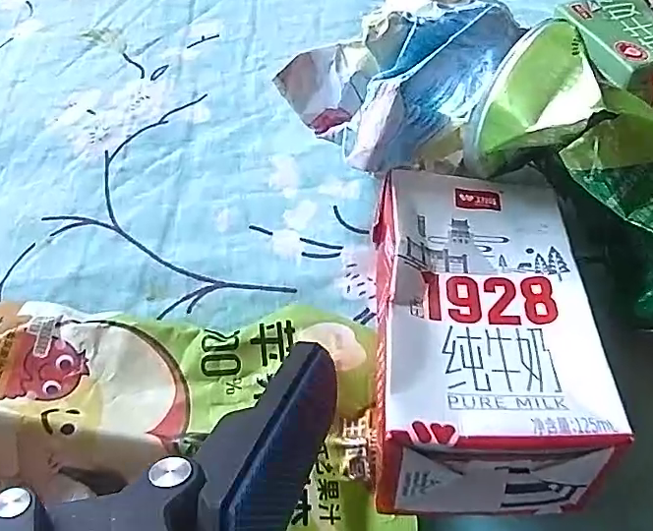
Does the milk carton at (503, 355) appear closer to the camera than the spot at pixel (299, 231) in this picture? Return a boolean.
True
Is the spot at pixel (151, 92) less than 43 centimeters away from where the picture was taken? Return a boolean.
True
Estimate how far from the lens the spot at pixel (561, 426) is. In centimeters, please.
9.5 centimeters
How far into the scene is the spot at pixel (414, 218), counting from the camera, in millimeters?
130 millimeters
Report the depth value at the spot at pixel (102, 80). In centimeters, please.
22.6 centimeters
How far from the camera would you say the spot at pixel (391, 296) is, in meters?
0.116 meters
